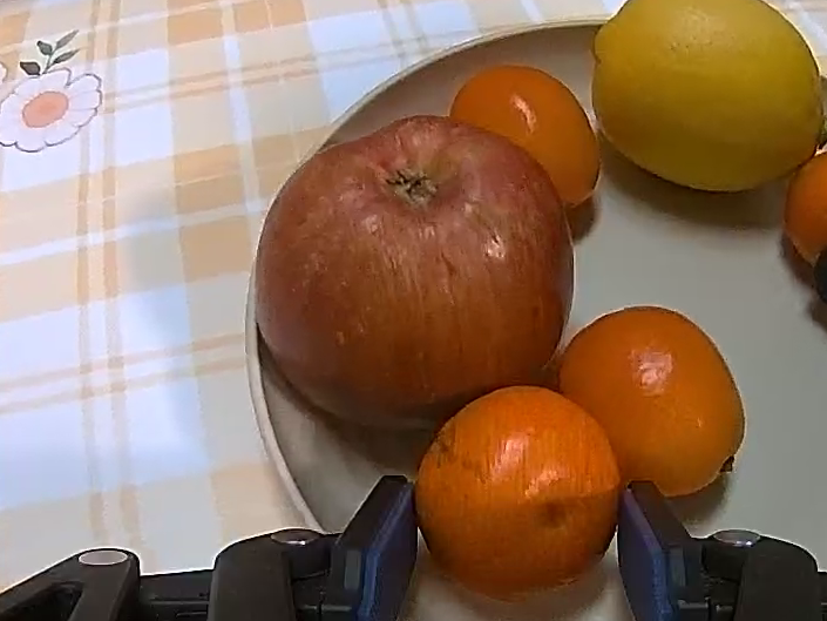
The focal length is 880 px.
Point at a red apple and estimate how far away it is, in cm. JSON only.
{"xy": [415, 267], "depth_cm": 15.6}
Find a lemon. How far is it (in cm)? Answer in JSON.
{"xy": [709, 92], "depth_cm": 21.0}
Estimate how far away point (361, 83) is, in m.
0.270
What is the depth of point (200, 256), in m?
0.225
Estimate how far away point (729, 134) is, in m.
0.216
